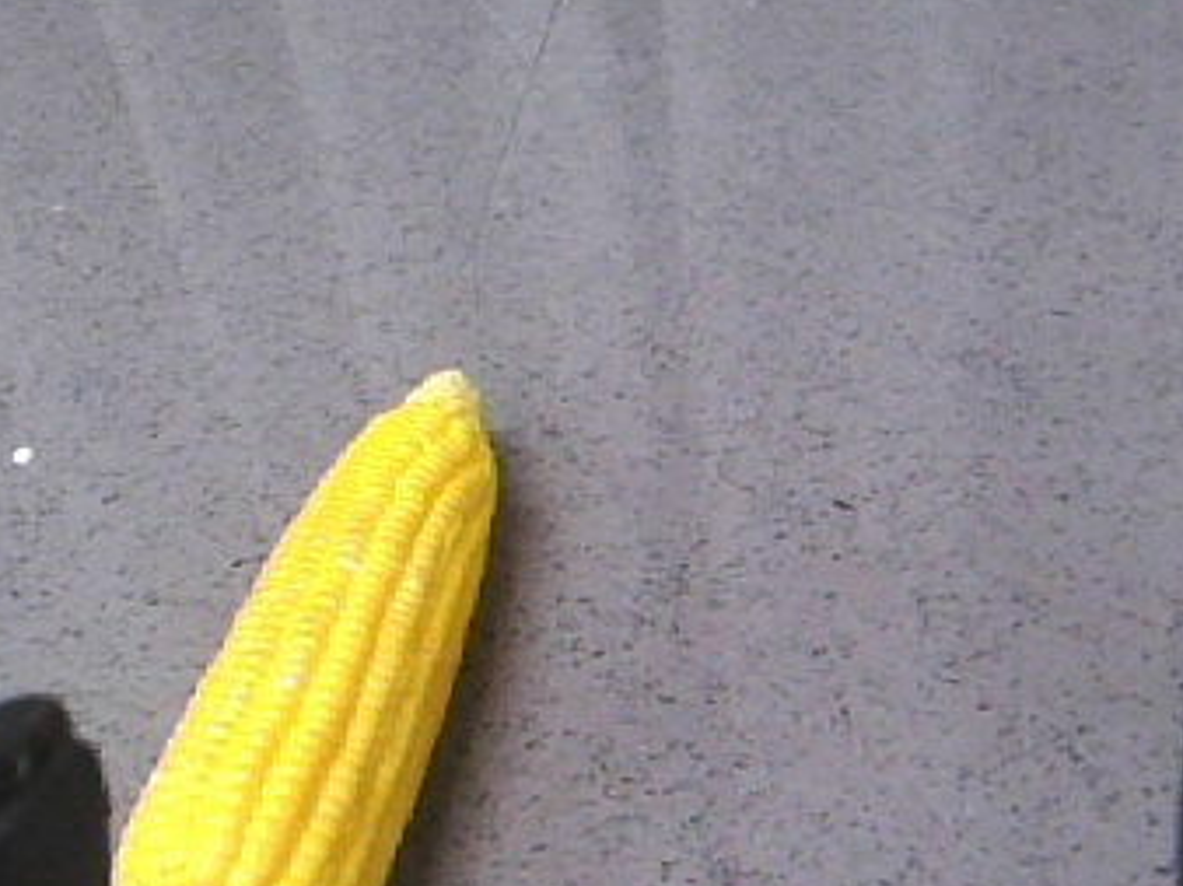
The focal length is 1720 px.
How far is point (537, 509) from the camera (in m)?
0.453
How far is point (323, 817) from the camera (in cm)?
31.9
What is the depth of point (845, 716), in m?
0.383
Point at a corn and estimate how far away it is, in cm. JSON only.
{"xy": [323, 695], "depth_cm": 33.6}
